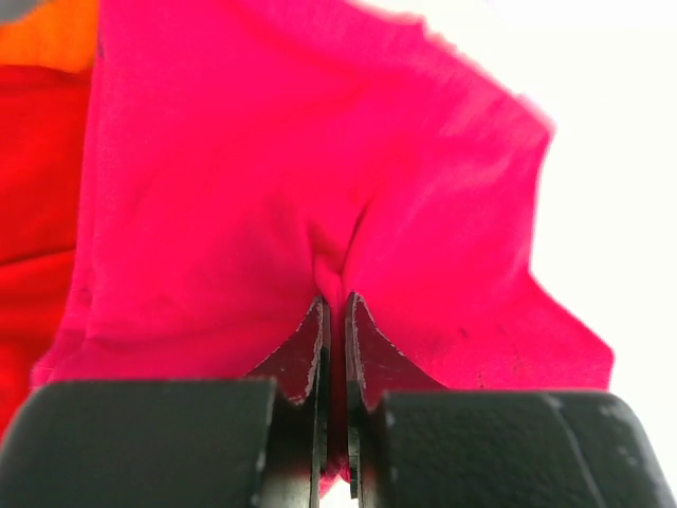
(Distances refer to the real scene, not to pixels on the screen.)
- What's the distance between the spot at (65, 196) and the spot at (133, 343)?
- Somewhere around 6.7 cm.
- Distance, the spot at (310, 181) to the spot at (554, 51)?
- Somewhere around 17.8 cm.
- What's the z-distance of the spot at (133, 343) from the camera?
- 15.1 cm.
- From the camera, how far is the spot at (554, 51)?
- Estimated at 24.0 cm.
